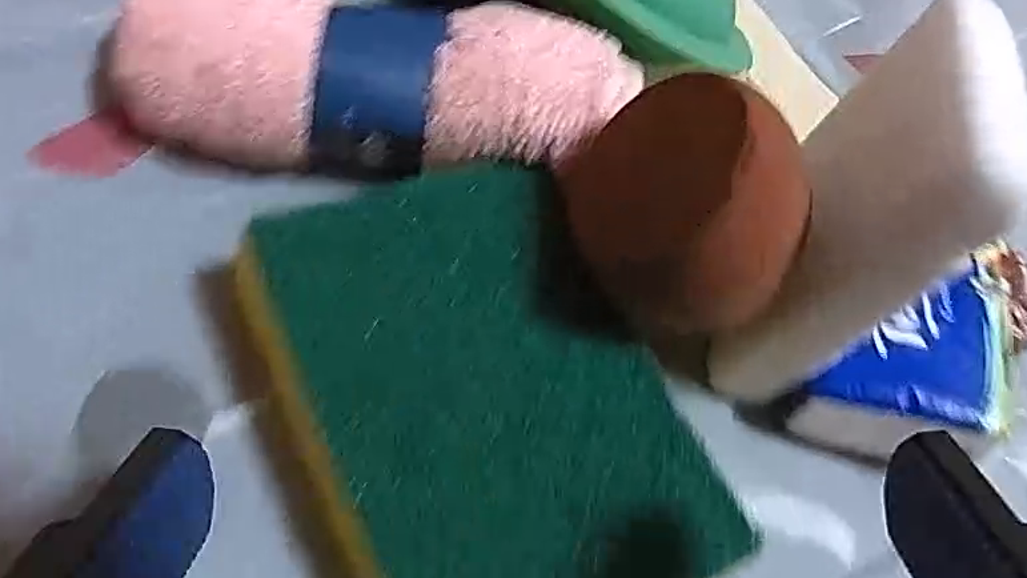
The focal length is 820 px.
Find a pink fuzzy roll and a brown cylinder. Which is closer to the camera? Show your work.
Pink fuzzy roll: at (352, 88), depth ≈ 17.4 cm
Brown cylinder: at (685, 215), depth ≈ 13.7 cm
Depths: 13.7 < 17.4
Answer: brown cylinder
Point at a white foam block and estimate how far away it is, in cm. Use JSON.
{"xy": [911, 181], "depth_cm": 13.4}
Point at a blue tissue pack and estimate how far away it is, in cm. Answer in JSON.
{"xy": [911, 368], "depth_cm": 17.4}
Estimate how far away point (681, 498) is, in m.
0.145
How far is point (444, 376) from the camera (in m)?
0.145
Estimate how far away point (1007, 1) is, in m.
0.342
